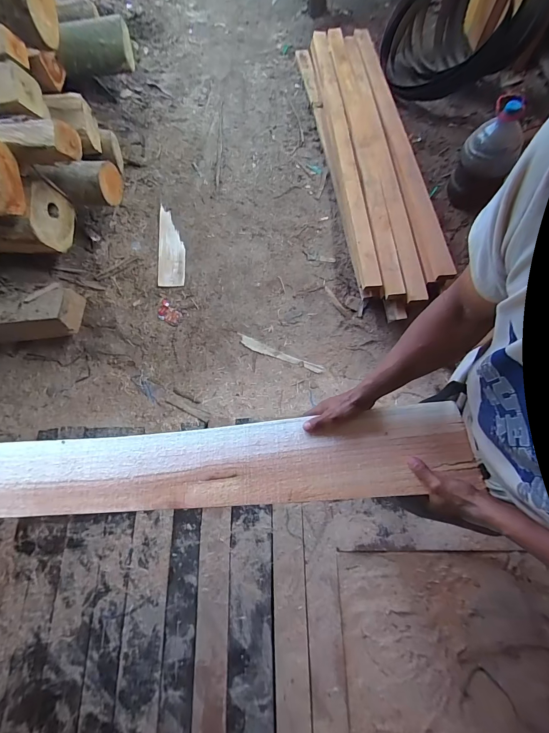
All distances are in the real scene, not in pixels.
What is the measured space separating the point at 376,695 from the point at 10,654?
137.7 centimetres

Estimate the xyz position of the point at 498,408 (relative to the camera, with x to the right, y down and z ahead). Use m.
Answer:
(0.262, 0.050, 0.390)

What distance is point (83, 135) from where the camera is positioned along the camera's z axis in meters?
1.427

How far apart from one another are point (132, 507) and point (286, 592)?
36.79 inches

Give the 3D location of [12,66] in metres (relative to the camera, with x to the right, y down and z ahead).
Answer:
(-0.864, -0.988, 1.082)

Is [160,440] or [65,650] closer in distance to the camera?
[160,440]

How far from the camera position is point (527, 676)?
3.831ft

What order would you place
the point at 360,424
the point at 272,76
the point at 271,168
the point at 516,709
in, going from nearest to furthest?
the point at 360,424 → the point at 516,709 → the point at 271,168 → the point at 272,76

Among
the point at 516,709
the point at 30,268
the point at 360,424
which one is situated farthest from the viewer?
the point at 30,268

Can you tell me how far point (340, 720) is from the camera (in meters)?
1.131

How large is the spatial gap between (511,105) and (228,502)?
5.652 feet

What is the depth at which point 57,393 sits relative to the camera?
1.669 m

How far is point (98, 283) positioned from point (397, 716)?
2.173 metres

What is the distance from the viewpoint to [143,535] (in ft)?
4.540

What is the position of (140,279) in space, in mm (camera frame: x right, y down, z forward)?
(-708, -460, 1739)

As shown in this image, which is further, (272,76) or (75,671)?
(272,76)

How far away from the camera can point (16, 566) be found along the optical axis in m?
1.370

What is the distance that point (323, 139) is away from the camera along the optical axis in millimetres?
1894

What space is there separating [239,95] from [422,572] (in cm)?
276.9

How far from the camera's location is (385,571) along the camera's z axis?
1.288m

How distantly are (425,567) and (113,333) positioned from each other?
1748 millimetres

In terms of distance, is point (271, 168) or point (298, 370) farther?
point (271, 168)

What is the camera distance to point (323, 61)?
78.05 inches
